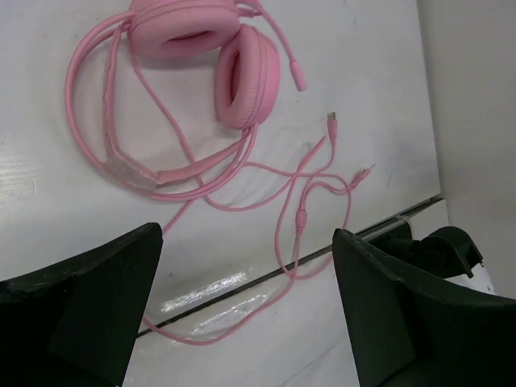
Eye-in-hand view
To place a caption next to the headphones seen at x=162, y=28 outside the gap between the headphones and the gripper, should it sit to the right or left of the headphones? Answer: Left.
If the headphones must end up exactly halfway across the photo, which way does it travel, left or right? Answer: Right.
